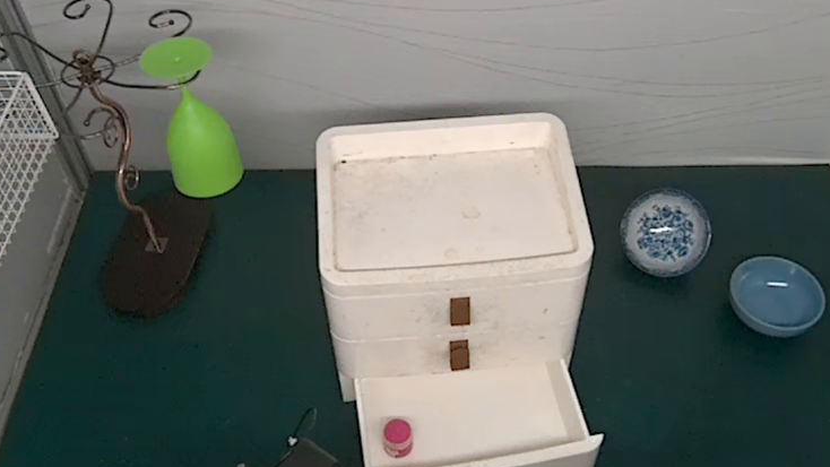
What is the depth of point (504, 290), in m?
0.825
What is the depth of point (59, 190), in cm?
123.1
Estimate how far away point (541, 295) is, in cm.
83.9
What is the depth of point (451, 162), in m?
0.919
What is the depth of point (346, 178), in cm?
90.6
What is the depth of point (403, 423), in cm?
93.1
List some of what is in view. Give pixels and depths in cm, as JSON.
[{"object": "green upturned wine glass", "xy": [202, 158], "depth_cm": 94.5}, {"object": "plain blue bowl", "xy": [780, 296], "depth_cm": 107.6}, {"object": "small blue patterned bowl", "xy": [667, 233], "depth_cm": 113.8}, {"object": "dark metal glass rack", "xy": [143, 273], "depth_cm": 110.1}]
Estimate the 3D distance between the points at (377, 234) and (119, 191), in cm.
36.4
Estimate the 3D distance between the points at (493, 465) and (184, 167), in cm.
48.1
